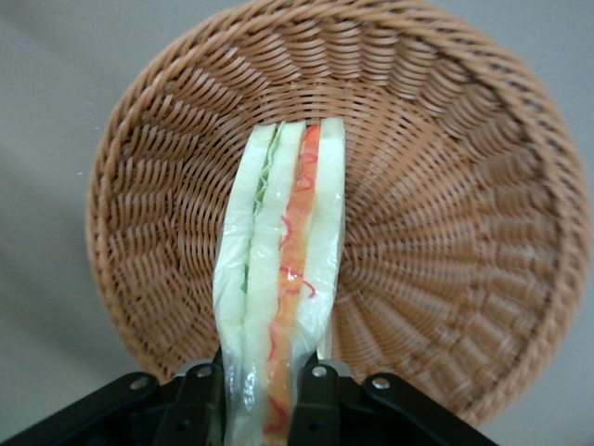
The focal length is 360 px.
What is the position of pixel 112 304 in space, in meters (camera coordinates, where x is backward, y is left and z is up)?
(-0.240, 0.125, -0.051)

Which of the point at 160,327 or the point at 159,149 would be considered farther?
the point at 160,327

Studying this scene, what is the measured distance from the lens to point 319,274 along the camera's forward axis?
14.6cm

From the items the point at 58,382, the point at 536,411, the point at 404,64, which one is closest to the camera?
the point at 404,64

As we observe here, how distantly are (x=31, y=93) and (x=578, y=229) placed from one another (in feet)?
1.198

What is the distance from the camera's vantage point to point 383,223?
0.804ft

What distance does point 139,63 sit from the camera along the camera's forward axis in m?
0.248

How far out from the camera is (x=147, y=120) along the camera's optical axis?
210 mm

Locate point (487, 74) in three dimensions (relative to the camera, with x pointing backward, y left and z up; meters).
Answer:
(-0.173, -0.091, 0.074)

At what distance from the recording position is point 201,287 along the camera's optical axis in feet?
0.903

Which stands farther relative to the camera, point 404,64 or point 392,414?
point 404,64

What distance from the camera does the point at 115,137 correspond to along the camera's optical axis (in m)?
0.208

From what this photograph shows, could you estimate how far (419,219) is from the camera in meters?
0.241

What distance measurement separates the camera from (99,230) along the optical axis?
22.7cm

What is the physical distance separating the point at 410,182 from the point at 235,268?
139 mm

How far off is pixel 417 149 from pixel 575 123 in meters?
0.101

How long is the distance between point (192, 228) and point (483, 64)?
20.5 cm

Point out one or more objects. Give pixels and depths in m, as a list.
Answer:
- basket [445, 213]: 0.234 m
- sandwich [279, 288]: 0.142 m
